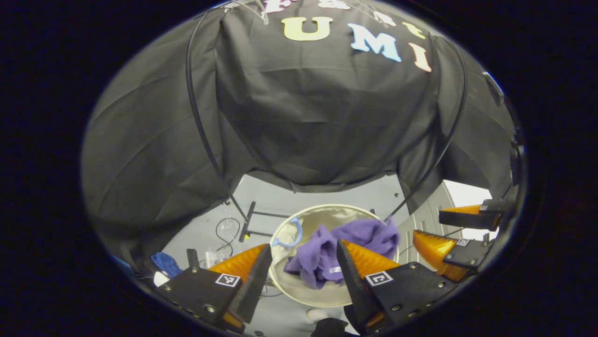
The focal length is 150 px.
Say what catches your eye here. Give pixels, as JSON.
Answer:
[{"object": "purple ribbed garment", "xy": [327, 250]}, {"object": "round cream laundry hamper", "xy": [323, 208]}, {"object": "black tube clothes rack", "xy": [197, 117]}, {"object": "blue cloth", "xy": [163, 264]}]

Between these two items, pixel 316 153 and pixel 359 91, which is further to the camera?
pixel 316 153

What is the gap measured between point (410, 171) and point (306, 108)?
0.84 m

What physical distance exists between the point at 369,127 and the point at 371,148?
0.15 meters

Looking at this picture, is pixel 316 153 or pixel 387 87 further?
pixel 316 153

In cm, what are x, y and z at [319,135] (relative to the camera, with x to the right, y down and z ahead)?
(10.8, -19.6, 74.0)

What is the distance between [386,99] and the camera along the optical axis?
538 mm

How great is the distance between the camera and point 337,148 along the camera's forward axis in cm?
77.0

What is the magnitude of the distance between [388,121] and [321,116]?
0.34 meters

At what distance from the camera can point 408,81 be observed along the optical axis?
0.44 m

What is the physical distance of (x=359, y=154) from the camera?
2.599ft

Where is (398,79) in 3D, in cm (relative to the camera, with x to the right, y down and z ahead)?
(47.1, -48.1, 45.6)

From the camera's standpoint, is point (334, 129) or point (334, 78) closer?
point (334, 78)

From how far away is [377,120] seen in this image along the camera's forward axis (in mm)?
617

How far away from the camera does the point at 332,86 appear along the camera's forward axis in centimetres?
56.1

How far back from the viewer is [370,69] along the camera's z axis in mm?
468

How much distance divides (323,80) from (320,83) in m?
0.02

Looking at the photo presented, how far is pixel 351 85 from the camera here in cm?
53.8
